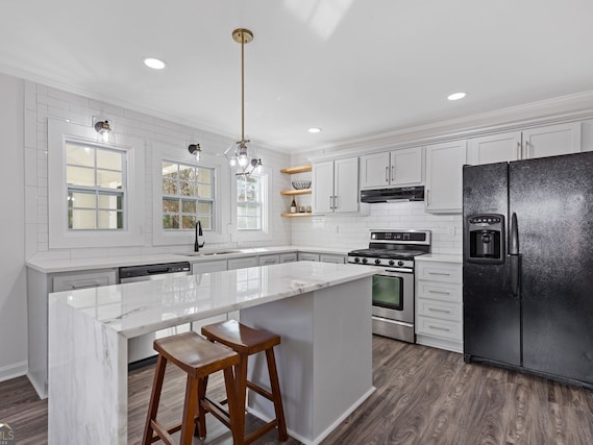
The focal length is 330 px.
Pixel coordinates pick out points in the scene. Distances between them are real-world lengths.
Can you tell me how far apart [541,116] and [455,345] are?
2.39 meters

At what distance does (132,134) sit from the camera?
3375mm

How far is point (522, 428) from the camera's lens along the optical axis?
82.0 inches

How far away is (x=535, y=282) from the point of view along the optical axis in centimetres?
272

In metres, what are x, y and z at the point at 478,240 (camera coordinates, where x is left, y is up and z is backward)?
(-1.62, -0.16, -2.98)

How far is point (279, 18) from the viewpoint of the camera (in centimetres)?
198

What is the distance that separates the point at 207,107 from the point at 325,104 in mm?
1255

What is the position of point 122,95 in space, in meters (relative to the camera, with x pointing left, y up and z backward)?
(1.70, 1.24, -3.11)

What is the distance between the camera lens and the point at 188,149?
3.90m

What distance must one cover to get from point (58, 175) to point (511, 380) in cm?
423

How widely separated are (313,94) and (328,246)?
2494mm

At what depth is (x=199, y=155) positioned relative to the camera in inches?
155

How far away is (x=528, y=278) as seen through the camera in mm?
2744

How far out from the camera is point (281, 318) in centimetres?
201

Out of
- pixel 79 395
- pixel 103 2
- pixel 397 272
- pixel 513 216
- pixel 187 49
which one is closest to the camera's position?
pixel 79 395

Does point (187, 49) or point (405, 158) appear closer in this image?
point (187, 49)

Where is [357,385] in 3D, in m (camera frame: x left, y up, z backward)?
(-0.42, -1.14, -2.30)

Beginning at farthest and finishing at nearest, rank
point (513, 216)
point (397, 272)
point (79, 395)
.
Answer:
point (397, 272)
point (513, 216)
point (79, 395)

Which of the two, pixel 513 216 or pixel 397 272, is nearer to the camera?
pixel 513 216

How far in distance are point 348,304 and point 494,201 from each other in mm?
1694

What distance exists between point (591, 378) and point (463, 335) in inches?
34.8

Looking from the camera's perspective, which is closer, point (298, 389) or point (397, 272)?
point (298, 389)

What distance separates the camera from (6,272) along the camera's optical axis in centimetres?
255
